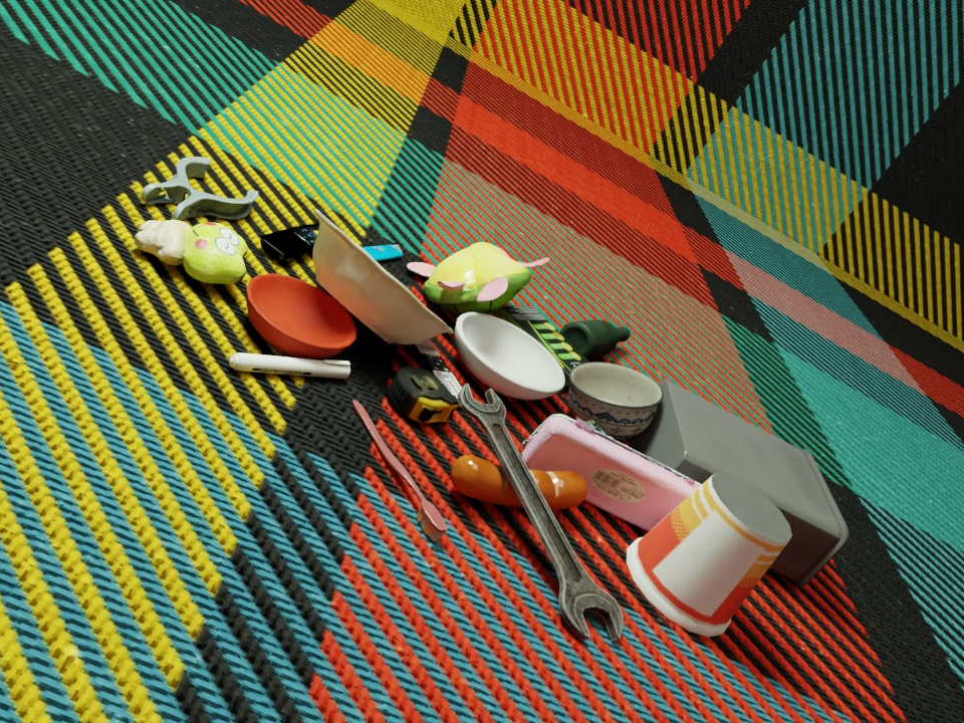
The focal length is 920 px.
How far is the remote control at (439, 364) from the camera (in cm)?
105.1
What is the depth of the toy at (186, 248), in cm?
95.5
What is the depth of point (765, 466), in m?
1.07
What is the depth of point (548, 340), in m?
1.23
